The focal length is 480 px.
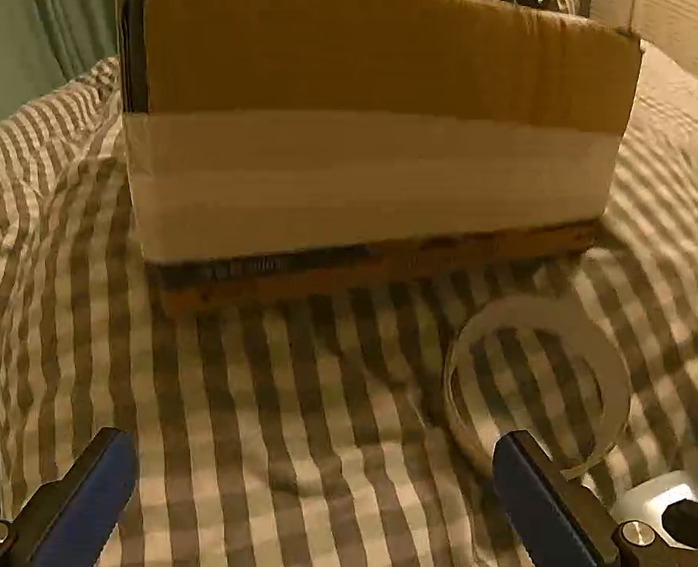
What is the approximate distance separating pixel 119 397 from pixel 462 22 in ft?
0.605

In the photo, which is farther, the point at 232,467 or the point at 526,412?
the point at 526,412

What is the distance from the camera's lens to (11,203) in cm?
32.2

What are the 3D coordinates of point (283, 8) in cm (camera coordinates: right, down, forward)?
(-1.7, -7.7, 11.8)

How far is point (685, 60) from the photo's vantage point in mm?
2287

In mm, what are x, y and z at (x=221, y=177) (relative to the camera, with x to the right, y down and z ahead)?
(-39, -33, 140)

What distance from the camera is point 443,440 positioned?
0.636 ft

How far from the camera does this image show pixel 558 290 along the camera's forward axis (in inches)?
8.74

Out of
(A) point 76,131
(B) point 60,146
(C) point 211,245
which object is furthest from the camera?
(A) point 76,131

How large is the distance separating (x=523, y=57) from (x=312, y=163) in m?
0.087

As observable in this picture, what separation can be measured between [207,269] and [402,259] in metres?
0.075

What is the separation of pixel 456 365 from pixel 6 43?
2.065 meters

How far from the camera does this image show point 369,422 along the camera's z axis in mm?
192

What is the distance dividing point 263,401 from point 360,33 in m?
0.137

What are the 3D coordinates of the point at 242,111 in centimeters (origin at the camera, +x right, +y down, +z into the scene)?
(-3.0, -5.0, 13.1)

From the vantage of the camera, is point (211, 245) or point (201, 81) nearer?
point (201, 81)

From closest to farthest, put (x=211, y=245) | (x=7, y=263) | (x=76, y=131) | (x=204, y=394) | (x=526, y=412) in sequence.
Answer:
(x=211, y=245) → (x=204, y=394) → (x=526, y=412) → (x=7, y=263) → (x=76, y=131)

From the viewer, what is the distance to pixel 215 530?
0.477 ft

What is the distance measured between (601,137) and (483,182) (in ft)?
0.231

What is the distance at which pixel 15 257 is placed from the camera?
28.0cm

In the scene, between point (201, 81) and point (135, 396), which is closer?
point (201, 81)

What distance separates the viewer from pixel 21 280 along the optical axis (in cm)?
21.9

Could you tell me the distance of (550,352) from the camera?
213mm
